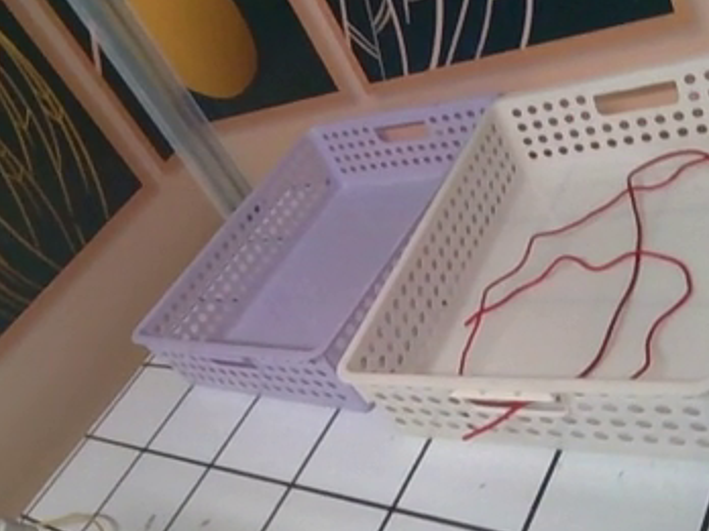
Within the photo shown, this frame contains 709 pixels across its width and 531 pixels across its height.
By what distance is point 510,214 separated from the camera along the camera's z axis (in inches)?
28.84

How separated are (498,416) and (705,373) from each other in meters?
0.13

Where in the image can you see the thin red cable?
(632, 249)

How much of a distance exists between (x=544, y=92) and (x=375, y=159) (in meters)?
0.23

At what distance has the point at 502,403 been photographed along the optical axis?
0.50 m

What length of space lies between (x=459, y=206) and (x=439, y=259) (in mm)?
56

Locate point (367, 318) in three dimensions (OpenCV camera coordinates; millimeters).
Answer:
(9, 39, 586)

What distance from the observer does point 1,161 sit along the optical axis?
2.776 feet

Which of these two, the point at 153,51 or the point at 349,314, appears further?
the point at 153,51

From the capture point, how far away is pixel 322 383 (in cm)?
62.5

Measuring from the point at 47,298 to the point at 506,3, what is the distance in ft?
1.84

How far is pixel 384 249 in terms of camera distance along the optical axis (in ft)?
2.63

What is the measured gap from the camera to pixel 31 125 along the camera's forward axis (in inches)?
34.42

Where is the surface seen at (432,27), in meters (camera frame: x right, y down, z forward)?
(0.072, -0.219, 0.764)

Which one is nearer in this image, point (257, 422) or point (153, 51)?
point (257, 422)

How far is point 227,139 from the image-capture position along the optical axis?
1.02 m

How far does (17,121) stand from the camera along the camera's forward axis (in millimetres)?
862

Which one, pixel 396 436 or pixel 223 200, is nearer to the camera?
pixel 396 436
